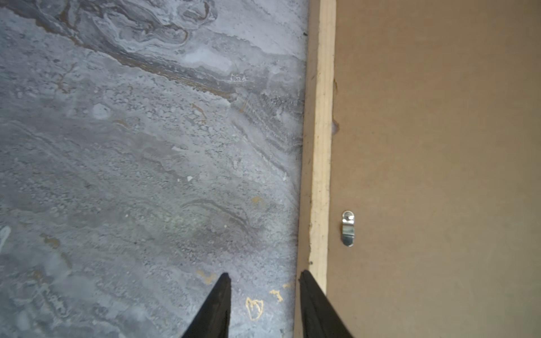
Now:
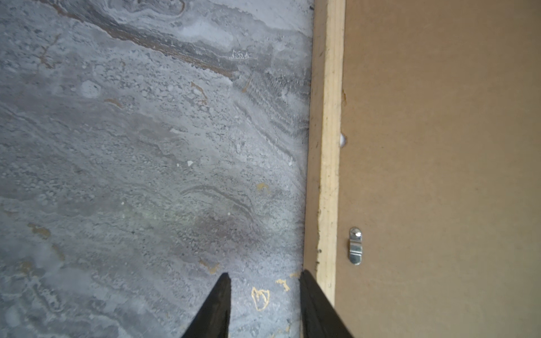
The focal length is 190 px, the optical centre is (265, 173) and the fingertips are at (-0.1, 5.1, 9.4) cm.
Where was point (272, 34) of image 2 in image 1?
[268, 58]
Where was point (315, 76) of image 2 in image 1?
[308, 97]
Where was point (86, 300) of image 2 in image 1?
[90, 307]
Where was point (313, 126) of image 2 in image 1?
[307, 141]
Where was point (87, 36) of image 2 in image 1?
[99, 64]
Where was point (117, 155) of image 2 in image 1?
[123, 171]
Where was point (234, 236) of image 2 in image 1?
[230, 248]
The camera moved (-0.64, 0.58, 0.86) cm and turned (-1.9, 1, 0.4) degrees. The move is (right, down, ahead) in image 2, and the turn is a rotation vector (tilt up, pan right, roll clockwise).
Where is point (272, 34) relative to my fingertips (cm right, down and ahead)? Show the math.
Match in image 1: (268, 58)
Lens distortion: small
Without the rotation = (268, 58) rotated by (1.9, -1, -0.4) degrees = (264, 49)
Disparity in y = 49 - 34 = 15 px
Pixels from centre = 49 - 173 = -124 px
Depth = (focal length × move down - pixels from centre × move ahead) / disparity = (190 × 0.58 - (-124) × 0.86) / 15 = (110.2 - (-106.64)) / 15 = 216.84 / 15 = 14.5 cm
Right of the camera ≈ 0.6 cm
Down from the camera ≈ -9.9 cm
From the fingertips = (right, down, depth) - fingertips = (0.6, -9.9, 14.5) - (-0.1, 5.1, 9.4) = (0.7, -15.0, 5.1) cm
Would the fingertips close on that exact spot? no
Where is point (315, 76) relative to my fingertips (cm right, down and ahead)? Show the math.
Match in image 1: (308, 97)
Lens distortion: small, but non-square pixels can throw off triangulation
Estimated depth ≈ 14.1 cm
Right of the camera ≈ 3.7 cm
Down from the camera ≈ -6.7 cm
From the fingertips = (right, down, depth) - fingertips = (3.7, -6.7, 14.1) - (-0.1, 5.1, 9.4) = (3.8, -11.8, 4.7) cm
Would the fingertips close on that exact spot? no
